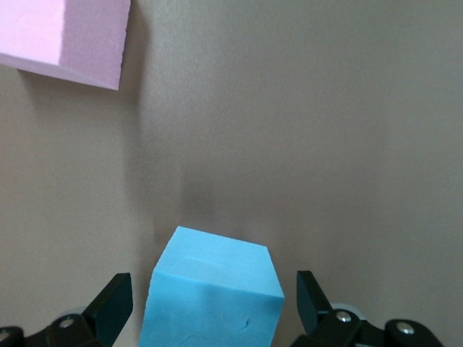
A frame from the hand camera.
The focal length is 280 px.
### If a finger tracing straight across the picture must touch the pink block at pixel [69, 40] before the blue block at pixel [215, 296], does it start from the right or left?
left

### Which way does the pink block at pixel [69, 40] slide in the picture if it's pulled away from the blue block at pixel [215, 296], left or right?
left

